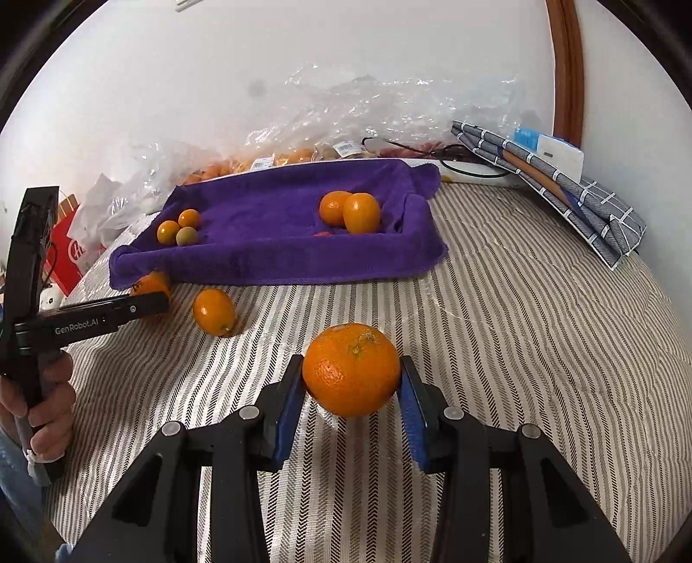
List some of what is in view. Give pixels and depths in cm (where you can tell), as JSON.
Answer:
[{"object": "held mandarin", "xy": [351, 369], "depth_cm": 9.5}, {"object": "quilted bedspread", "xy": [519, 347], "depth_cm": 14.8}, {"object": "folded checked cloth", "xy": [562, 191], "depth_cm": 21.7}, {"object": "white wall", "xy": [296, 32]}]

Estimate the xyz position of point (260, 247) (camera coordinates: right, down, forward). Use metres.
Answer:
(-0.070, -0.036, 0.195)

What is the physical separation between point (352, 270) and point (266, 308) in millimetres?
71

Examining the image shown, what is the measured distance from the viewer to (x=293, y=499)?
0.316 feet

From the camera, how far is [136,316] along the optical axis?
0.503ft

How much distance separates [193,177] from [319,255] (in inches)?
15.53

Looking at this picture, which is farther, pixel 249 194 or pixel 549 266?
pixel 249 194

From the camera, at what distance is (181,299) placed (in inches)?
8.34

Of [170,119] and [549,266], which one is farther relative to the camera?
[170,119]

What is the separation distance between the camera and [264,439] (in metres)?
0.067

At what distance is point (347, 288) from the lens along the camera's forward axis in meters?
0.202

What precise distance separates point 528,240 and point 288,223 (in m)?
0.259

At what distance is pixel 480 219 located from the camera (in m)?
0.265

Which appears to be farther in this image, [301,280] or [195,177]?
[195,177]

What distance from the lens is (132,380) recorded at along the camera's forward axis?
14.5 centimetres

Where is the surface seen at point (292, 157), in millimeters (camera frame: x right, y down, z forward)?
(-100, -231, 402)

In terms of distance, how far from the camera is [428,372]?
0.473ft

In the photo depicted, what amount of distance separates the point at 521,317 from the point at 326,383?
0.148 meters
